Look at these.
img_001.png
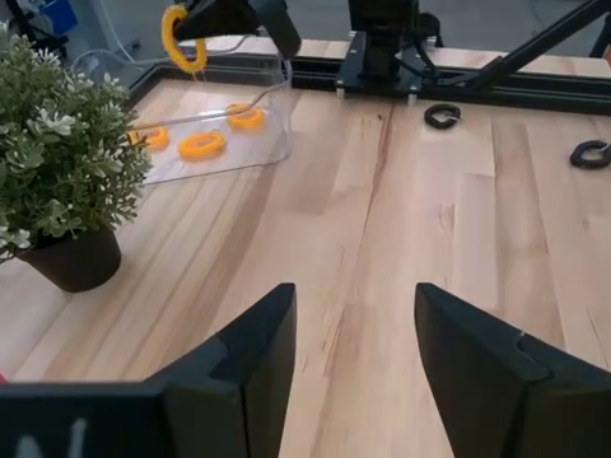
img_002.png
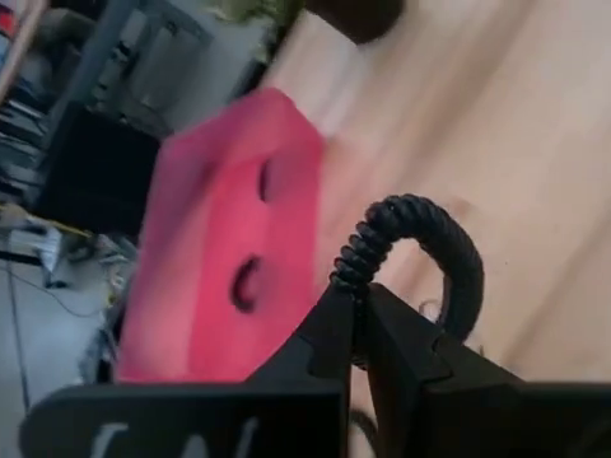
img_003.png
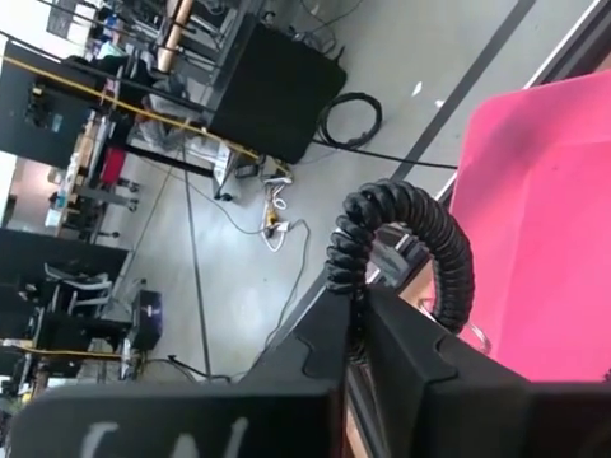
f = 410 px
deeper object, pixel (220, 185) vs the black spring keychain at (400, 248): pixel (220, 185)
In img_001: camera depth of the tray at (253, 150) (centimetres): 54.3
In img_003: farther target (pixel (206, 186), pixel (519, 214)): pixel (206, 186)
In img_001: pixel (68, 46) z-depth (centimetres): 293.1
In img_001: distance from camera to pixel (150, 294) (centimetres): 39.5
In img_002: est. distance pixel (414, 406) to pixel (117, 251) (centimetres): 272.4
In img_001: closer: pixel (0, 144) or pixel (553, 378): pixel (553, 378)
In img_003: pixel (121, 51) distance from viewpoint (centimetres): 269.0
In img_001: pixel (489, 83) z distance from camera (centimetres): 57.9
